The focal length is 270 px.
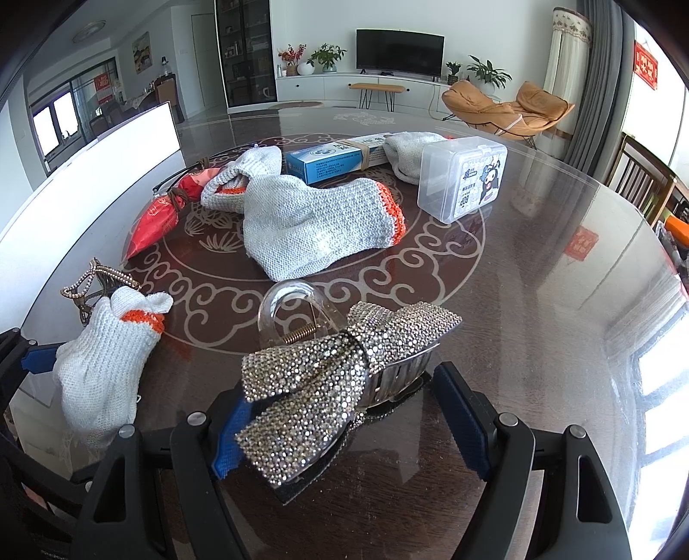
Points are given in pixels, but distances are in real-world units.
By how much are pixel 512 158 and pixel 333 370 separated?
1.405ft

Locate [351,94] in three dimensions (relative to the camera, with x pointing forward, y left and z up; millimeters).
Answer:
(2159, -29, 2081)

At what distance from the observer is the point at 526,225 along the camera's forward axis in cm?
20.2

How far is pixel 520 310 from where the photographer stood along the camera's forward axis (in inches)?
5.70

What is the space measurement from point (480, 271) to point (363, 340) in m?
0.124

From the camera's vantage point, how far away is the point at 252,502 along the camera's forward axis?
84mm

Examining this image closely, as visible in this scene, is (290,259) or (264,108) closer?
(290,259)

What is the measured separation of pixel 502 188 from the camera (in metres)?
0.245

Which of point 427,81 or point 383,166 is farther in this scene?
point 427,81

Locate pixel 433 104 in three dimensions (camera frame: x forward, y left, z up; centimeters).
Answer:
(198.1, -82.5, 185.9)

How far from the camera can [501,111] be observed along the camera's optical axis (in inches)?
42.16

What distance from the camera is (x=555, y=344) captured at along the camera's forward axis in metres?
0.128

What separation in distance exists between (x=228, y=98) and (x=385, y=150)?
3725 millimetres

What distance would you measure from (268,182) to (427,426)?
16.2 centimetres

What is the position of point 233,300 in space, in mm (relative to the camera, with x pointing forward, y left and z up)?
(151, 70, -3)

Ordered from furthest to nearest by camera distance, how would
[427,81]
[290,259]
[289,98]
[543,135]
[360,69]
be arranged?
[289,98] > [360,69] > [427,81] > [543,135] > [290,259]

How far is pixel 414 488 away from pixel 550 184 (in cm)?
40.5

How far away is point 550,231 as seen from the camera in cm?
20.0

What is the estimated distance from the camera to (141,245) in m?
0.159

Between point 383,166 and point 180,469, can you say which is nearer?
point 180,469

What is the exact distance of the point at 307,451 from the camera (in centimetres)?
6.3

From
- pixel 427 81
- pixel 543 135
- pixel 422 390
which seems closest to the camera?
pixel 422 390

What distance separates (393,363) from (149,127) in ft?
1.614
